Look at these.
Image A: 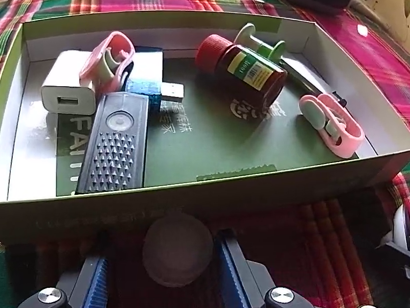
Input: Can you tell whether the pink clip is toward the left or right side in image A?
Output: Left
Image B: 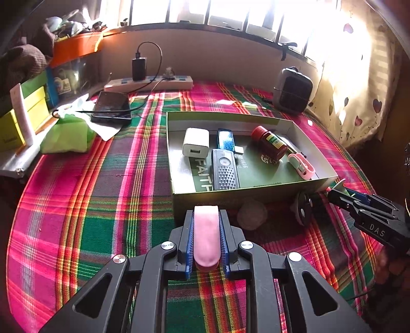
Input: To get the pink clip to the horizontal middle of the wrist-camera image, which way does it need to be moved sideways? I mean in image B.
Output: Left
